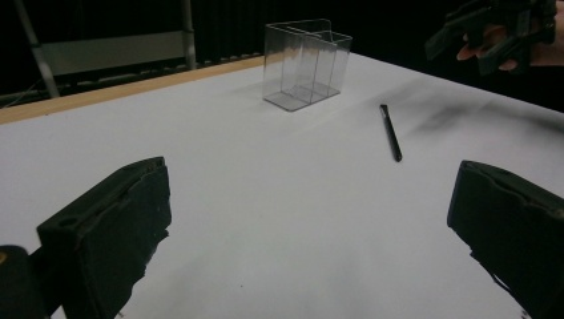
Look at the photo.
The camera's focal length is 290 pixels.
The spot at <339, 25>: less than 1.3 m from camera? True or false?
true

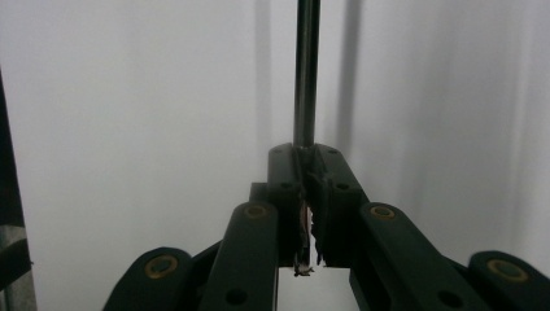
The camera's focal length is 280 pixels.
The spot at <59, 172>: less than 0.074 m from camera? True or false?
false

